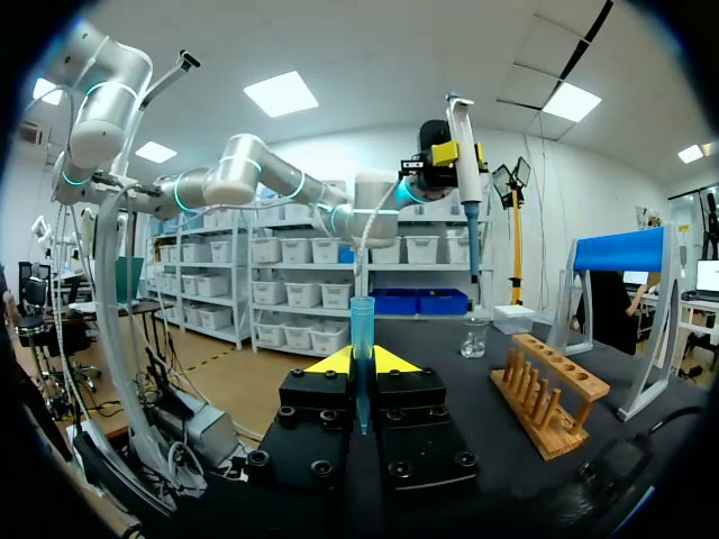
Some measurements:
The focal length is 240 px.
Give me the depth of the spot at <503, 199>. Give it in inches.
The depth is 79.2 in.

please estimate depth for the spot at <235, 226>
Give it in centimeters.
224.9 cm from the camera.

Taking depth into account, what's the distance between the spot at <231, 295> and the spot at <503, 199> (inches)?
I'd say 129.5 in.

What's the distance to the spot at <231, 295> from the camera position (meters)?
2.635 m from the camera.

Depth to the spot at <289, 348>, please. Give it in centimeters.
I'd estimate 214.3 cm.

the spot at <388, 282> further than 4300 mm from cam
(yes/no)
no

